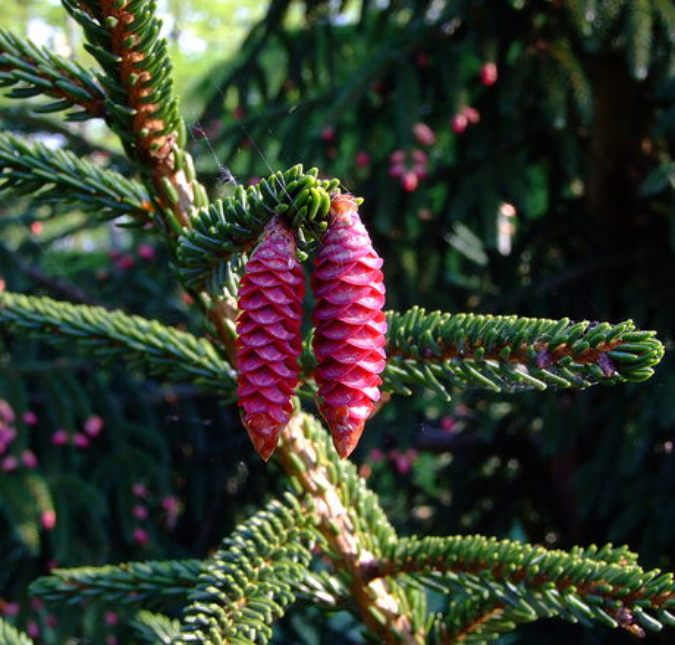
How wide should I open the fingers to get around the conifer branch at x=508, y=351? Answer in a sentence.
My estimate is 14 millimeters.
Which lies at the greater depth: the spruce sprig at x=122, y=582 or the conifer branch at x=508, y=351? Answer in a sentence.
It's the spruce sprig.
